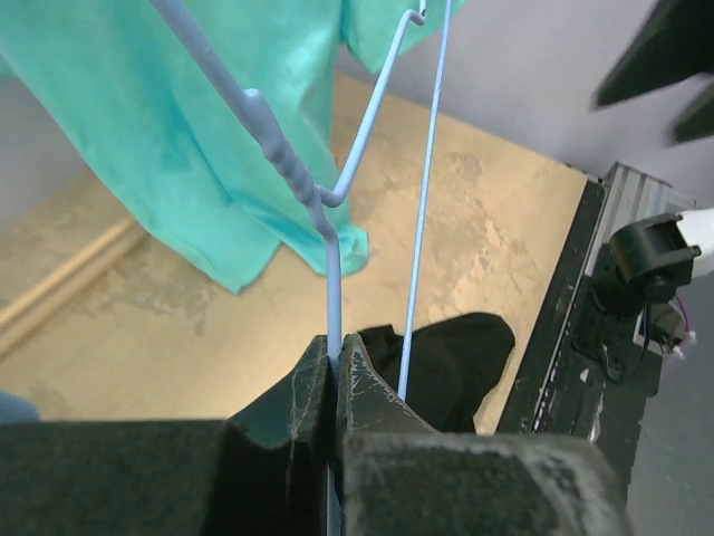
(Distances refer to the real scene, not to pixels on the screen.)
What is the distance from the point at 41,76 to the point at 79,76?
0.035 meters

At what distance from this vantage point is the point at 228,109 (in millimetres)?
496

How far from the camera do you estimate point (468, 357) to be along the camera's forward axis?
513 millimetres

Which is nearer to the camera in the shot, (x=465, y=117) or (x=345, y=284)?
(x=345, y=284)

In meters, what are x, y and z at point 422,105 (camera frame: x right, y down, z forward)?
(0.119, -0.332, 0.864)

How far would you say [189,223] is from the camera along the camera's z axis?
23.26 inches

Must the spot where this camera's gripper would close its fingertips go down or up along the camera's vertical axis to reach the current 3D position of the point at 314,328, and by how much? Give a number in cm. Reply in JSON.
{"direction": "down", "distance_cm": 4.8}

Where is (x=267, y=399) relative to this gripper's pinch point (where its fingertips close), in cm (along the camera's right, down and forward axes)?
(-1.2, 0.2, -5.8)

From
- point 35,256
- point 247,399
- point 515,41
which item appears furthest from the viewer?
point 515,41

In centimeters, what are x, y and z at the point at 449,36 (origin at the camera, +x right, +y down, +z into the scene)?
(15.0, -40.8, 74.6)

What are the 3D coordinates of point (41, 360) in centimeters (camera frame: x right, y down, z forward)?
(-37.7, 10.3, 50.4)

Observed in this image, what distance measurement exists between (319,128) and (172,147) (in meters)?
0.207

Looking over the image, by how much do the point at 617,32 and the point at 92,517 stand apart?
79.2cm

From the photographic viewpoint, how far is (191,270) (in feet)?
1.922

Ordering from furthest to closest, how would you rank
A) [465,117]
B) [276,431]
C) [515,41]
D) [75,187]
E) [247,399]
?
[465,117], [515,41], [75,187], [247,399], [276,431]

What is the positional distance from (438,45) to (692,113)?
629 mm

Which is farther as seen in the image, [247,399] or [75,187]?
[75,187]

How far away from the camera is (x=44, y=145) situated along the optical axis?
60.7cm

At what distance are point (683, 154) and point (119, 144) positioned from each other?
83.6 centimetres

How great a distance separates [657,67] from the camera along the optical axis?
10.80 inches

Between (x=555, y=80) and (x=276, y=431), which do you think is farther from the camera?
(x=555, y=80)

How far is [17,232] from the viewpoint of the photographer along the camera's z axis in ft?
1.966

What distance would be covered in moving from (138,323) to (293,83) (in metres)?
0.345

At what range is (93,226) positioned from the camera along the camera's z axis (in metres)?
0.615

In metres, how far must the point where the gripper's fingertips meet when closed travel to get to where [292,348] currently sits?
0.403

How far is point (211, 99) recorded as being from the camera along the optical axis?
500 mm

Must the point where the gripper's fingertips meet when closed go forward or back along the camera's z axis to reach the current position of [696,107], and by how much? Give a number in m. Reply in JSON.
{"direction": "forward", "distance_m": 0.078}
